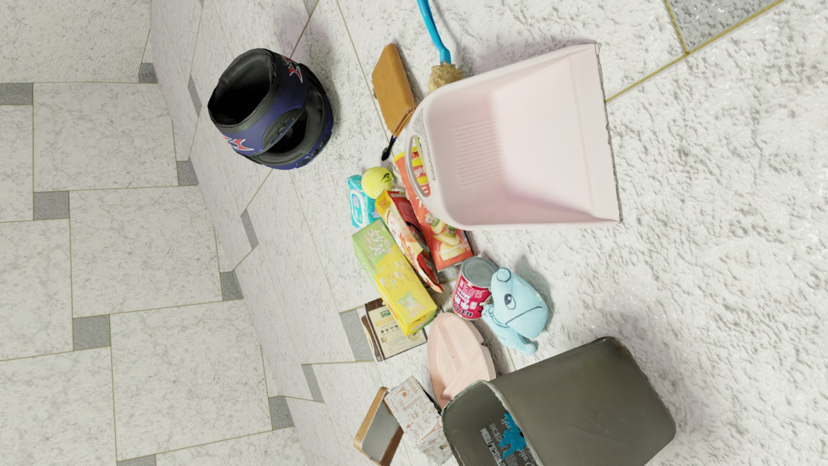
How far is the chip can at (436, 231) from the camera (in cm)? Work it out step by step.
Edge pixels: (414, 147), (462, 262)
Real span across the view ≈ 21.5 cm
Span in the image = √((462 - 414)² + (262 - 147)²) = 125 px
Focal length ≈ 590 px
Distance = focal length × real span / span in the image = 590 × 21.5 / 125 = 101.5 cm
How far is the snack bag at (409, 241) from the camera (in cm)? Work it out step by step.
Edge pixels: (383, 191), (443, 290)
Real span across the view ≈ 21.0 cm
Span in the image = √((443 - 383)² + (290 - 191)²) = 116 px
Distance = focal length × real span / span in the image = 590 × 21.0 / 116 = 106.8 cm
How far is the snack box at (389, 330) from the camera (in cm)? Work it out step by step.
Edge pixels: (379, 298), (402, 352)
Real span across the view ≈ 12.6 cm
Span in the image = √((402 - 379)² + (352 - 298)²) = 59 px
Distance = focal length × real span / span in the image = 590 × 12.6 / 59 = 126.0 cm
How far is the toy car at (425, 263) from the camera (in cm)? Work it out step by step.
Edge pixels: (419, 243), (435, 282)
Real span across the view ≈ 8.4 cm
Span in the image = √((435 - 419)² + (282 - 243)²) = 42 px
Distance = focal length × real span / span in the image = 590 × 8.4 / 42 = 118.0 cm
